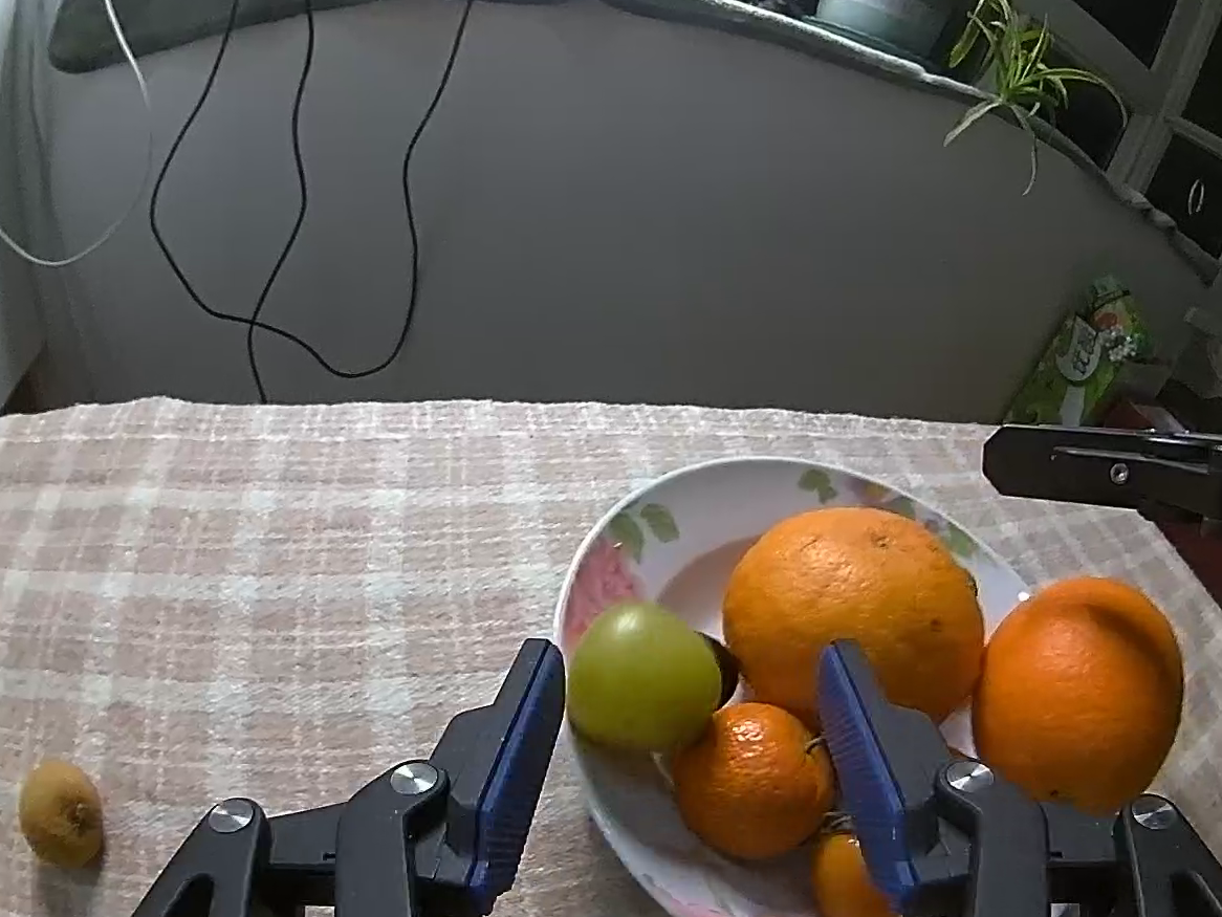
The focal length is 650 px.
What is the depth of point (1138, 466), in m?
0.125
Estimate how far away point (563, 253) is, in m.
0.510
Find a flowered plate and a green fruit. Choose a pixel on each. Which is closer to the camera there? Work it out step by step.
Flowered plate: at (672, 541), depth ≈ 20.0 cm
Green fruit: at (642, 688), depth ≈ 12.7 cm
Comparison: 12.7 < 20.0
Answer: green fruit
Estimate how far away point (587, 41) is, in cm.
38.7
